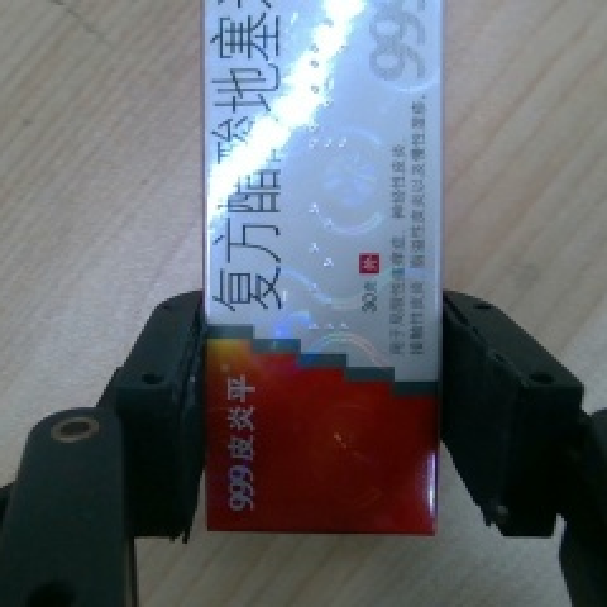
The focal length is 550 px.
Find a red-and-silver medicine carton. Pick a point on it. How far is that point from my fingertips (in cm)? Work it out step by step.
Where the fingertips would meet: pixel (310, 340), depth ≈ 11.4 cm
Red-and-silver medicine carton: pixel (324, 67), depth ≈ 7.7 cm
Ahead = object depth - fingertip depth = 7.7 - 11.4 = -3.7 cm
Right of the fingertips ≈ -0.1 cm
Down from the fingertips ≈ -4.1 cm
Straight-line distance = √(ahead² + right² + down²) = √((-3.7)² + (-0.1)² + (-4.1)²) = 5.5 cm
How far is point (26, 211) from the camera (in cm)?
11.8
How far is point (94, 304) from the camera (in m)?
0.12
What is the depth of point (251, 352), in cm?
8.0
